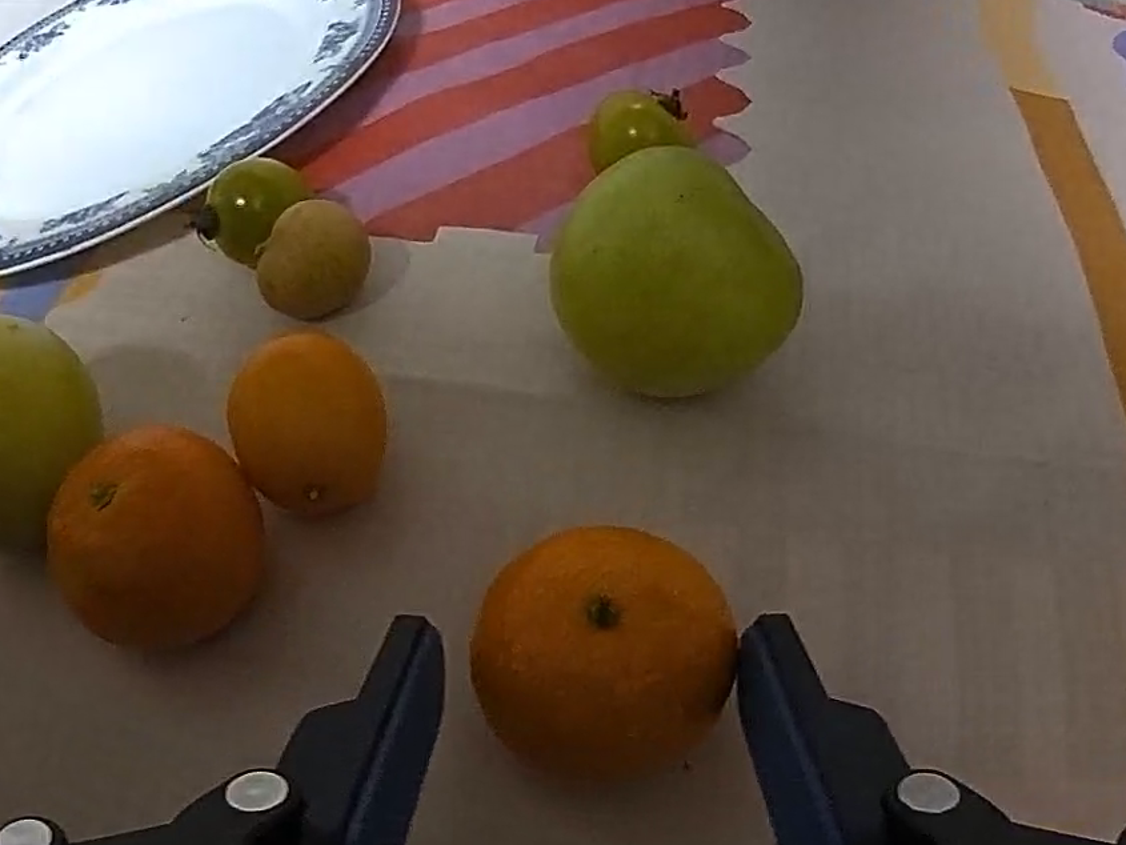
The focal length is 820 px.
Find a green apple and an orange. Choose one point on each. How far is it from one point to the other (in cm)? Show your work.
Green apple: pixel (676, 272), depth: about 14.2 cm
Orange: pixel (602, 652), depth: about 10.7 cm
Offset in the image plane: about 5.8 cm
Depth offset = 14.2 - 10.7 = 3.5 cm
Distance = sqrt(offset in the image plane^2 + depth offset^2) = sqrt(5.8^2 + 3.5^2) = 6.8 cm
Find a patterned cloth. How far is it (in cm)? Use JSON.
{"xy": [1046, 432], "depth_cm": 16.7}
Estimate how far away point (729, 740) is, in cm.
13.1
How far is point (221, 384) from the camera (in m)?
0.177
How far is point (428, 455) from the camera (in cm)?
16.6
